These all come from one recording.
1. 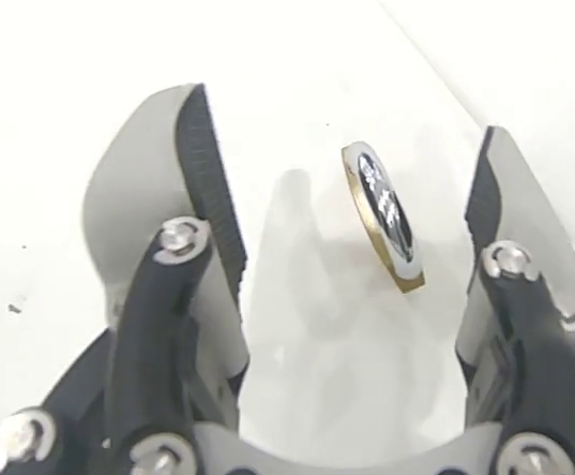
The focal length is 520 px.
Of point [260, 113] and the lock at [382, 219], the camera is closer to the lock at [382, 219].
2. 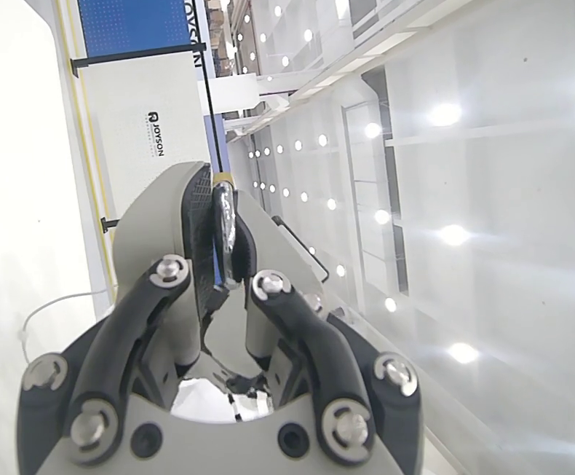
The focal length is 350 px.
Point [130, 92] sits 106 in from the camera.
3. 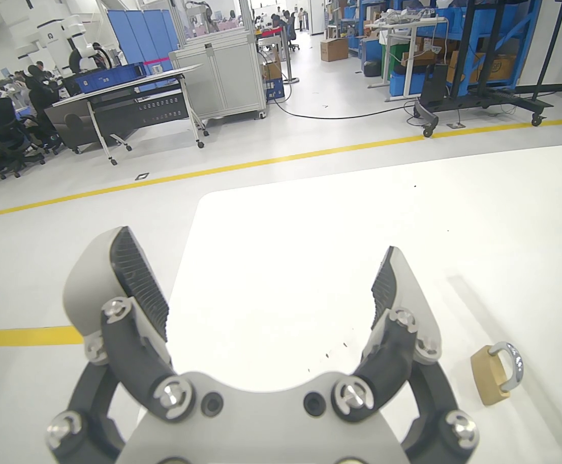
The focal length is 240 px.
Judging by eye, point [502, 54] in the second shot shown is 159 in from the camera.
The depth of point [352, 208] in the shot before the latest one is 291 in.
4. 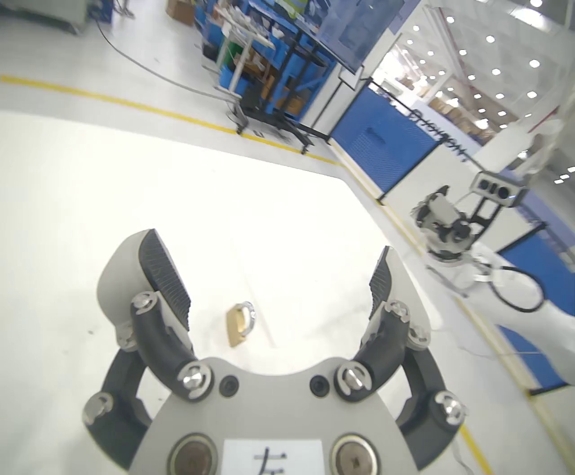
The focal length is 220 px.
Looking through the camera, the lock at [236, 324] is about 10 in away.
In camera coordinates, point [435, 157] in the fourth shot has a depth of 102 in.
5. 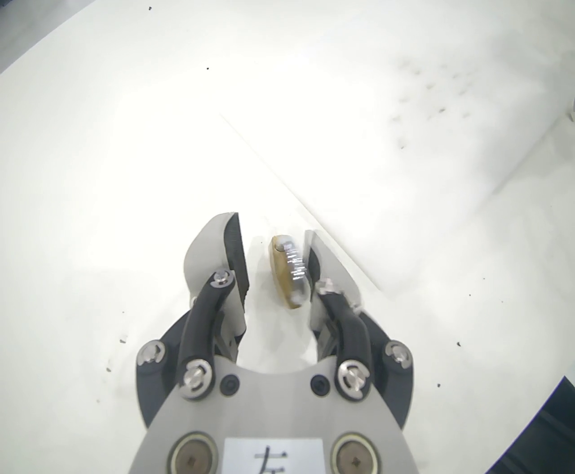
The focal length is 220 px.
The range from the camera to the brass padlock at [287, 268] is 4 in.
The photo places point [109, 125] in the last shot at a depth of 7 in.
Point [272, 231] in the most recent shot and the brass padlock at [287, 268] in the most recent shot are 2 in apart.
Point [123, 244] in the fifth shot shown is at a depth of 6 in.
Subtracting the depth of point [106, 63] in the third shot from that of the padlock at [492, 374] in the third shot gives -90 in.
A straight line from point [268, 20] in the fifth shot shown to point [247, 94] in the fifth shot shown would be 3 in long.
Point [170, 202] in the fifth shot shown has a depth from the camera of 7 in.
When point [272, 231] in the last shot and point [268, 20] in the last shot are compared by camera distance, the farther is point [268, 20] in the last shot.
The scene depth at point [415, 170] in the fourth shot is 109 in.
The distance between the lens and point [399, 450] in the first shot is 7 in.
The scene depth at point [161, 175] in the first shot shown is 3 in.
